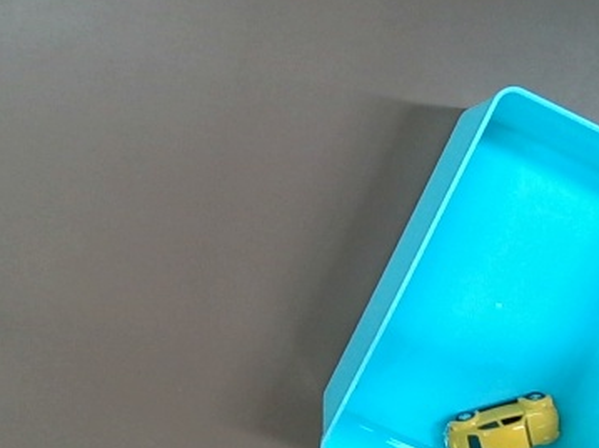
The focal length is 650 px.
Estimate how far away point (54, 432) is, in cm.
61.7
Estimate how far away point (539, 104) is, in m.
0.478
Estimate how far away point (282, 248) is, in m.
0.586
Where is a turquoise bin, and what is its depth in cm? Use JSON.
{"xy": [569, 263], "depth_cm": 59.3}
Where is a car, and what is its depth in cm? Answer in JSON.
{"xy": [503, 430], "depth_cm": 59.4}
